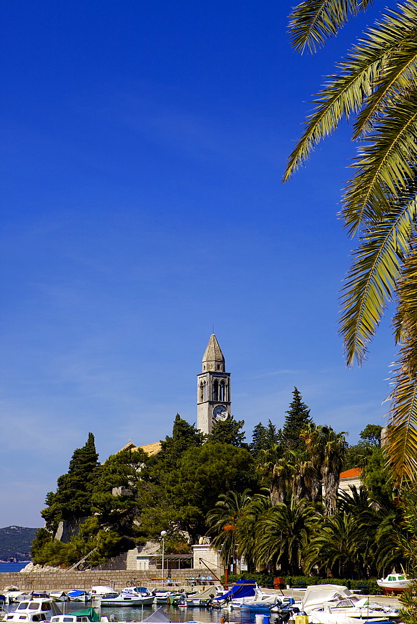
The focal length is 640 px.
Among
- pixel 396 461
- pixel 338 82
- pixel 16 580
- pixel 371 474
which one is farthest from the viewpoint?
pixel 16 580

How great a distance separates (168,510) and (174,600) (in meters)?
15.7

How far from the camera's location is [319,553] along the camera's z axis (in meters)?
33.3

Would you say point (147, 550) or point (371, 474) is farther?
point (147, 550)

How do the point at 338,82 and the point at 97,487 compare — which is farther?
the point at 97,487

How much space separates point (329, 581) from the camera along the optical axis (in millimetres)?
32562

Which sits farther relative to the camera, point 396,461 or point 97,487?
point 97,487

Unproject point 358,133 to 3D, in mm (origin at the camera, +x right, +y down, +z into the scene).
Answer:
(2211, -2636, 9484)

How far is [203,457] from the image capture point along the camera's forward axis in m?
58.3

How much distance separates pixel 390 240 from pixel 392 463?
9.17ft

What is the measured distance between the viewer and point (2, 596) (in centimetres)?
4088

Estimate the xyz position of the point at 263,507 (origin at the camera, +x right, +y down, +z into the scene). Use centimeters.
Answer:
(365, 1305, 4291)

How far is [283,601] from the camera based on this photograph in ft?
105

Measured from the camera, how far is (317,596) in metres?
28.3

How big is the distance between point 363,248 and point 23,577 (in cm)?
4399

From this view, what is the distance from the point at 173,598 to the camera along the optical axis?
4003cm

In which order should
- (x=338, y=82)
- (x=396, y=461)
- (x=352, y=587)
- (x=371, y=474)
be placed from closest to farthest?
(x=396, y=461), (x=338, y=82), (x=352, y=587), (x=371, y=474)

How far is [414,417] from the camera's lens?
7773 mm

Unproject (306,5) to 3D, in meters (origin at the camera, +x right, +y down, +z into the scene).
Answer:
(1.55, -4.86, 10.15)

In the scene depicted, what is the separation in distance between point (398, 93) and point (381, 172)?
1829 mm

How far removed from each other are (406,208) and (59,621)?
83.1ft

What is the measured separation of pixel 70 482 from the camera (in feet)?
243

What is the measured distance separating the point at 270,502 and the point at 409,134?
3845 cm
